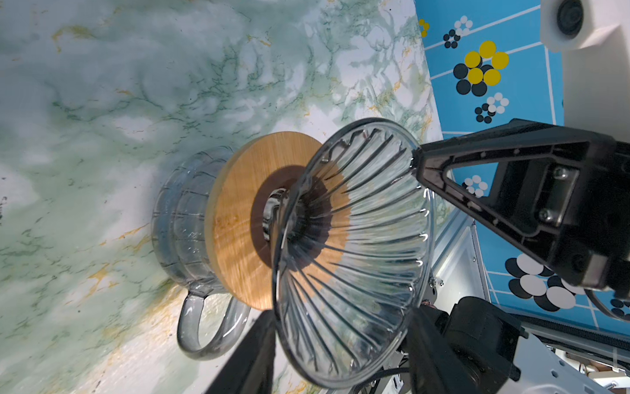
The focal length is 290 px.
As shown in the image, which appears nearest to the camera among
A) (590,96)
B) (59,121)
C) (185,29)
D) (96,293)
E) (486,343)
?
(590,96)

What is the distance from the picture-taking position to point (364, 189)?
184 millimetres

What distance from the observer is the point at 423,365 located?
0.264 ft

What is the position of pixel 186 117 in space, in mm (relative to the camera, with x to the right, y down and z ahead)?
(-103, -62, 242)

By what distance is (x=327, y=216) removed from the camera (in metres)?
0.197

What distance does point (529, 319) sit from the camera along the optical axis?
632 mm

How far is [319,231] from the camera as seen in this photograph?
0.197 meters

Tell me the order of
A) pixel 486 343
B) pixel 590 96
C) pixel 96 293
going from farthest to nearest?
pixel 486 343, pixel 96 293, pixel 590 96

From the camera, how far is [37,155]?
0.625ft

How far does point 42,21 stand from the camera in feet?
0.606

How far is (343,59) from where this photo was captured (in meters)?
0.355

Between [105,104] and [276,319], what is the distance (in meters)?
0.195

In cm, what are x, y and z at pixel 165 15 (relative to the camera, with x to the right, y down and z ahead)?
(-11.8, -13.5, 22.5)

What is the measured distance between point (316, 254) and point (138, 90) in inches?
6.77

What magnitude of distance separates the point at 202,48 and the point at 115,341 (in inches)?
8.38

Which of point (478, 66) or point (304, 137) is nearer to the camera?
point (304, 137)

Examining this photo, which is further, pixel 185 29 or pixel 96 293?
pixel 185 29

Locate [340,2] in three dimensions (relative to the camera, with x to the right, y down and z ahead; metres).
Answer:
(0.034, -0.236, 0.347)

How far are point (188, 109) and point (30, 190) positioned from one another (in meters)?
0.105

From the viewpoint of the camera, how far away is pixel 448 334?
346 mm

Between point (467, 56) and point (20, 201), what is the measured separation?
602mm

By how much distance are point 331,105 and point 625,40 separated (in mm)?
262

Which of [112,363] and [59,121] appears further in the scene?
[112,363]
